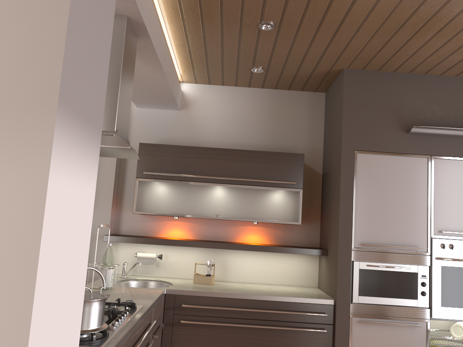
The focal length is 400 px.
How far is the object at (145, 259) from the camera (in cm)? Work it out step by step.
Edges: (136, 257), (156, 259)
Physical size ≈ 17.2 cm
Size in pixels = √((156 - 136)² + (259 - 257)²) = 20 px
Distance = focal length · physical size / size in pixels = 400 · 17.2 / 20 = 344.0 cm
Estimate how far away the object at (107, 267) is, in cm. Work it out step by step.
Edges: (109, 244), (107, 291)
Physical size ≈ 33.0 cm
Size in pixels = √((109 - 107)² + (291 - 244)²) = 47 px
Distance = focal length · physical size / size in pixels = 400 · 33.0 / 47 = 280.9 cm
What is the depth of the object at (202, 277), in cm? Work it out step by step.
Edges: (203, 263), (203, 284)
Physical size ≈ 17.8 cm
Size in pixels = 284 - 263 = 21 px
Distance = focal length · physical size / size in pixels = 400 · 17.8 / 21 = 339.0 cm
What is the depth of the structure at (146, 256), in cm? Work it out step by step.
Edges: (134, 255), (162, 257)
Physical size ≈ 24.6 cm
Size in pixels = √((162 - 134)² + (257 - 255)²) = 28 px
Distance = focal length · physical size / size in pixels = 400 · 24.6 / 28 = 351.4 cm
